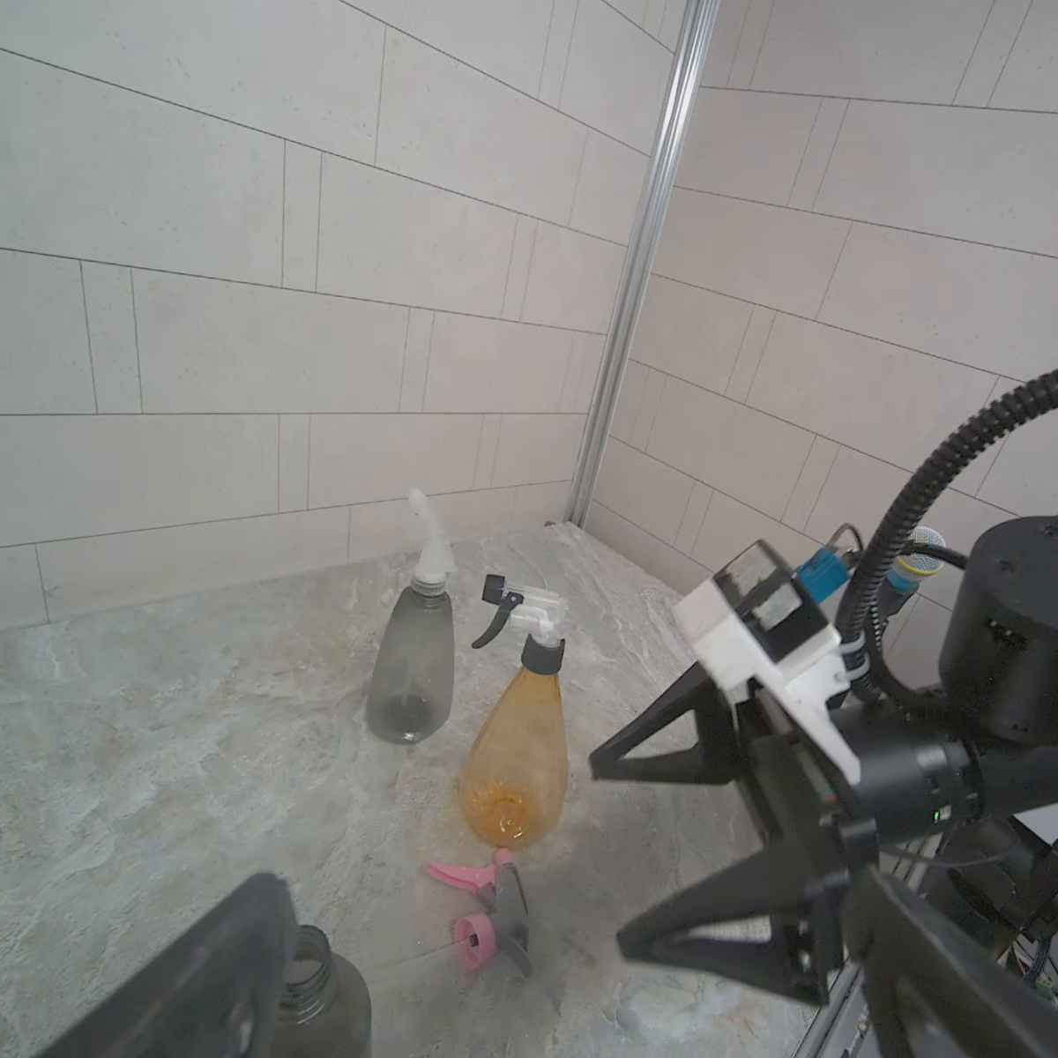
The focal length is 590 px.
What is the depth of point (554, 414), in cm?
97.4
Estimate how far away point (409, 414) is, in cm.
79.8
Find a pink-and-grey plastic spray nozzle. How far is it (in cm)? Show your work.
Position in the image: (490, 931)
Edges: (455, 925), (525, 908)
Apparent size = √((525 - 455)² + (925 - 908)²) = 72 px
Actual size ≈ 5.2 cm
Distance = focal length × actual size / apparent size = 590 × 5.2 / 72 = 42.6 cm
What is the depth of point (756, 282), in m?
0.842
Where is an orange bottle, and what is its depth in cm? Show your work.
Position in the image: (514, 777)
Edges: (506, 847), (533, 589)
Apparent size = √((533 - 506)² + (847 - 589)²) = 259 px
Actual size ≈ 20.7 cm
Distance = focal length × actual size / apparent size = 590 × 20.7 / 259 = 47.2 cm
